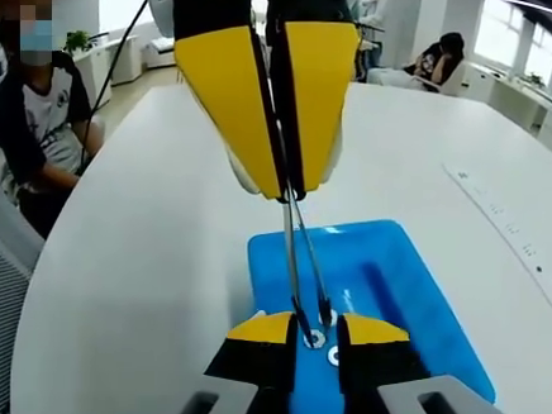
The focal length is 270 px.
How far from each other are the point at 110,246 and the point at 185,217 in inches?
3.61

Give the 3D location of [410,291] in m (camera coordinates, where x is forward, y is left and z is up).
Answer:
(0.177, -0.100, -0.066)

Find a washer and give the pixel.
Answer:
(317, 338)

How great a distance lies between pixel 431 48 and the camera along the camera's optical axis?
5.668ft

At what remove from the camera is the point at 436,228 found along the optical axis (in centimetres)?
26.7

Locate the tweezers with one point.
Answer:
[293, 255]

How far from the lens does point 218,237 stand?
260 millimetres

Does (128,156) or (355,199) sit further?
(128,156)

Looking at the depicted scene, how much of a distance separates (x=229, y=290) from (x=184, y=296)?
1.58 inches

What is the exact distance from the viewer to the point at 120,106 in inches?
102.92

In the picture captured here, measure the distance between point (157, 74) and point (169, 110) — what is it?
13.506ft

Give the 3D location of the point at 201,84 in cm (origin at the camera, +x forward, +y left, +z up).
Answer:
(6.0, 1.9, 3.0)

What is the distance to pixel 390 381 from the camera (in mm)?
57

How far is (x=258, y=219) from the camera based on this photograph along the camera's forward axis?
0.918ft

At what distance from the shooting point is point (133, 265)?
0.229 metres

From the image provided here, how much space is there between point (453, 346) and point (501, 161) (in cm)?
48.3

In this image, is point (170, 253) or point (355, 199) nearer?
point (170, 253)

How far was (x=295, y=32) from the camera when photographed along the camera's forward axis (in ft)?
0.199
